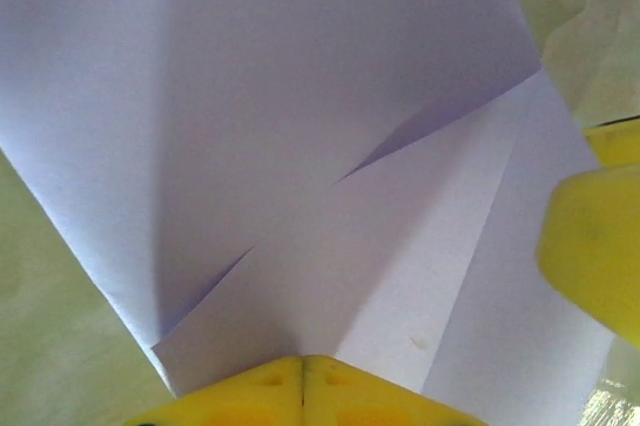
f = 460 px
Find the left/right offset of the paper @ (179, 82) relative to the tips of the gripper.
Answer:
left: 1.9 cm
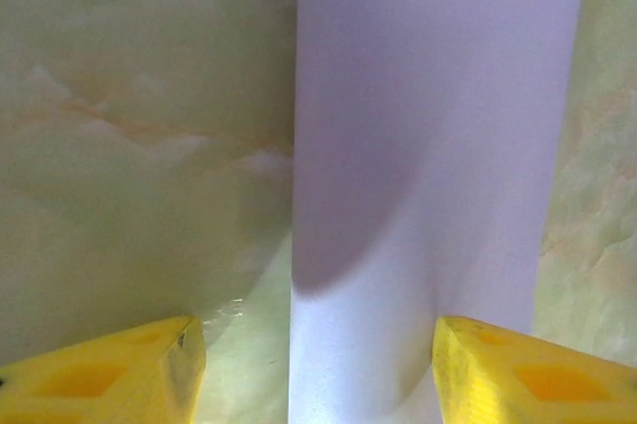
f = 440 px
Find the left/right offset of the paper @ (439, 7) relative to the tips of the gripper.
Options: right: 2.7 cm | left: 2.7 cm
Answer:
right: 2.7 cm
